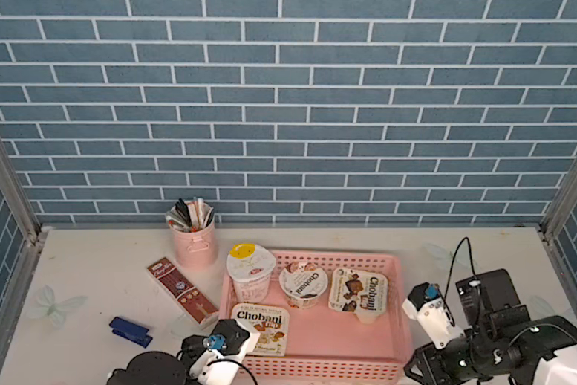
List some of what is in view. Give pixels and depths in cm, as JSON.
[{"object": "round Chobani yogurt dark", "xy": [301, 284], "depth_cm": 105.9}, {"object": "white yellow yogurt cup", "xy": [252, 266], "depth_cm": 102.6}, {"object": "pink pen cup", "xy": [200, 249], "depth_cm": 109.6}, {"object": "blue small eraser", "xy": [134, 331], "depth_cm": 103.3}, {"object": "red pencil box", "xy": [188, 295], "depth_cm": 109.3}, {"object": "pens in cup", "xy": [183, 215], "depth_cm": 111.4}]
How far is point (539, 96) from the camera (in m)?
1.020
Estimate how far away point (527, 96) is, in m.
1.024
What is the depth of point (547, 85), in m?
1.003
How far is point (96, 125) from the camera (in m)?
1.067
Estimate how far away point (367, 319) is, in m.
1.052
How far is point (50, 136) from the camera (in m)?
1.089
